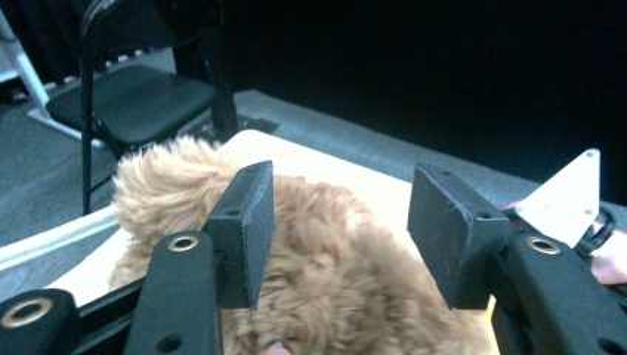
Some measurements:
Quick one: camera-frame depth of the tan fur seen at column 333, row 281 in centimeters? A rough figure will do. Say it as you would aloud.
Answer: nine centimetres
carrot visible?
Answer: no
